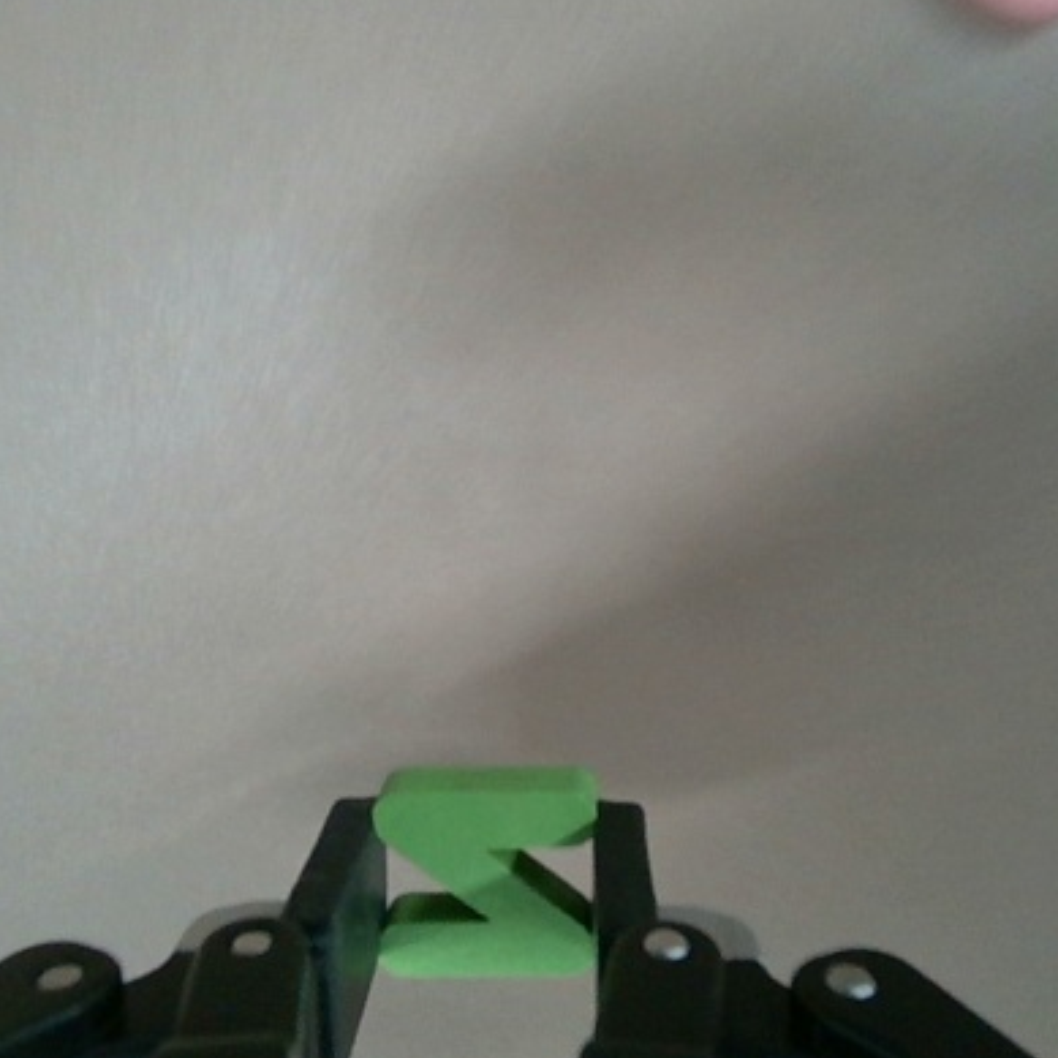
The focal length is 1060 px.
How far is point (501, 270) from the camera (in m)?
0.178
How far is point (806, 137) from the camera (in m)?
0.172
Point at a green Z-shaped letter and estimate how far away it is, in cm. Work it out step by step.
Location: (507, 917)
Opposite edges: (486, 771), (486, 975)
Apparent size = 975 - 771 = 204 px
Physical size ≈ 3.1 cm
Distance = focal length · physical size / apparent size = 1060 · 3.1 / 204 = 16.1 cm
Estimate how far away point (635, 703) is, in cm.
19.4
